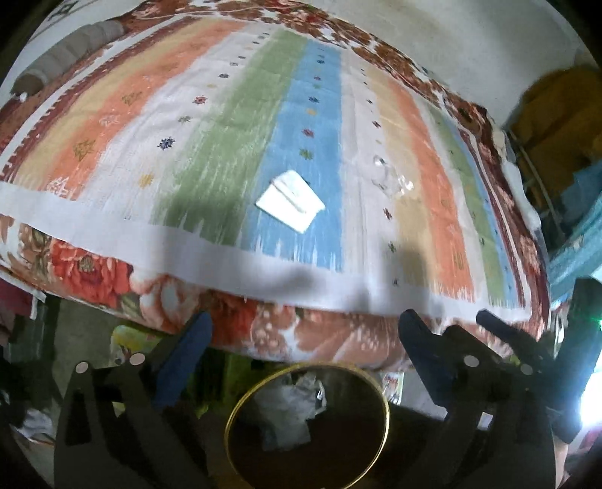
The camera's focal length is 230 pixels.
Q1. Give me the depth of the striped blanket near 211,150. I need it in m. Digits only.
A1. 0.261

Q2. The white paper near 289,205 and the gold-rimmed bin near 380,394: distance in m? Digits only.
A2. 0.301

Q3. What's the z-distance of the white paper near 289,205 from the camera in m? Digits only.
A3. 0.265

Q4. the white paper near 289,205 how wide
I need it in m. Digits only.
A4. 0.068

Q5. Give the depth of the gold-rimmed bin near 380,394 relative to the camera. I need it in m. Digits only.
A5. 0.284

